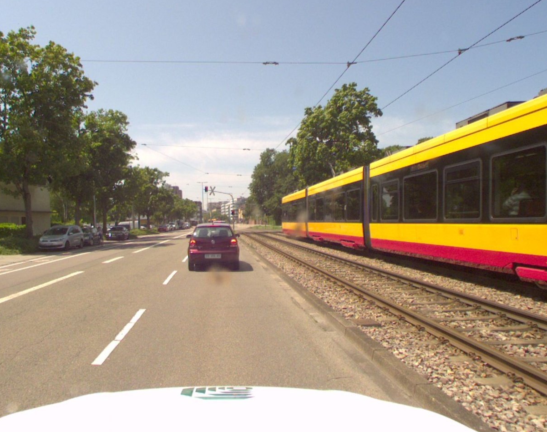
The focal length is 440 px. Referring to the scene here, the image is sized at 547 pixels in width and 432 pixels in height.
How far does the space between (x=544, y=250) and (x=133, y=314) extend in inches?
268

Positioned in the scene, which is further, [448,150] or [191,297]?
[448,150]

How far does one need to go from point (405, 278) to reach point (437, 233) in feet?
4.80

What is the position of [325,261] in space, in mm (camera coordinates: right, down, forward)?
(1745, 1630, 16591)

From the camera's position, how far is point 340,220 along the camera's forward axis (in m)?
20.1

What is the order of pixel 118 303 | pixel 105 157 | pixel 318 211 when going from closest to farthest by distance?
pixel 118 303 < pixel 318 211 < pixel 105 157

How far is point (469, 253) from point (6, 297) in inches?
391

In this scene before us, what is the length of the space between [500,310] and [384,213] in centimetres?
756

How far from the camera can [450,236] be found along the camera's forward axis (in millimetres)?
10798

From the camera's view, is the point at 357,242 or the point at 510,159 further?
the point at 357,242

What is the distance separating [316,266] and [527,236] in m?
7.20

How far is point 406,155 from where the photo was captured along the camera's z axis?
13.2 metres

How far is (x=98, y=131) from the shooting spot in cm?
3960

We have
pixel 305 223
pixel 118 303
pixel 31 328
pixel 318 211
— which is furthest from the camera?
pixel 305 223

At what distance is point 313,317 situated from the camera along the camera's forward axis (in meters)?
7.15

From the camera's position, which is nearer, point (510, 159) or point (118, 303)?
point (118, 303)

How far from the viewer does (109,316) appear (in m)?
6.82

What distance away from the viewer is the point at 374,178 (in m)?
16.0

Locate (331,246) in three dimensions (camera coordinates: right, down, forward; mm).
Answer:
(2844, 1596, 23942)

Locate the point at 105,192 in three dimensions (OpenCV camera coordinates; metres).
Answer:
(-19.34, -2.65, 48.03)

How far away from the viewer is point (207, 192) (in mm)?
60694

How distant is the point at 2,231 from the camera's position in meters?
31.2

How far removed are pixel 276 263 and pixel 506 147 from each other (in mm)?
8267
